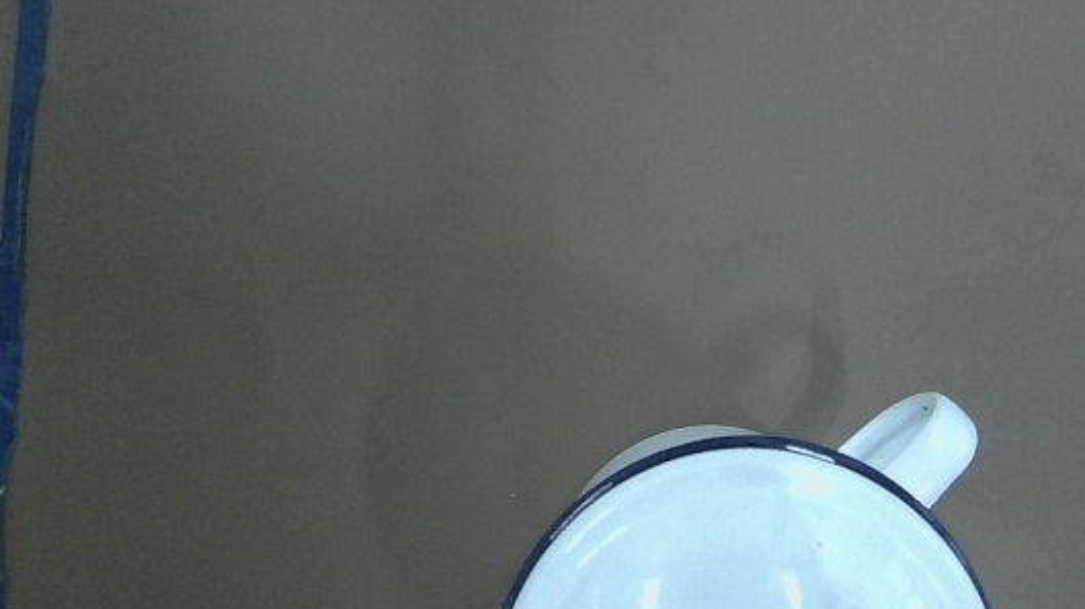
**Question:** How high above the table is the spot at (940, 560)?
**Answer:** around 0.107 m

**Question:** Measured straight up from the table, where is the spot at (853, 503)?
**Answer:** around 0.109 m

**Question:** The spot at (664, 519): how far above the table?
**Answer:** around 0.108 m

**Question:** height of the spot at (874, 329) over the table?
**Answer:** around 0.000 m

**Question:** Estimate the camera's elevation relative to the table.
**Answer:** around 0.308 m

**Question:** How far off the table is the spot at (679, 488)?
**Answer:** around 0.107 m

